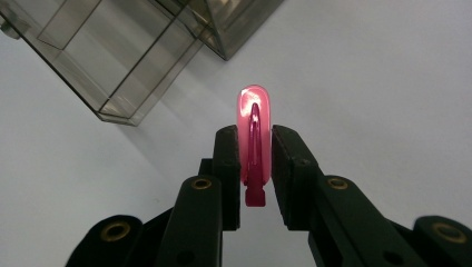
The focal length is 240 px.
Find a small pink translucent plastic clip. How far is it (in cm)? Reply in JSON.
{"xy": [253, 99], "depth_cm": 9.5}
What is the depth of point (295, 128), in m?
0.167
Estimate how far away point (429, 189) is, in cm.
15.0
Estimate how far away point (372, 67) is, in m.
0.166
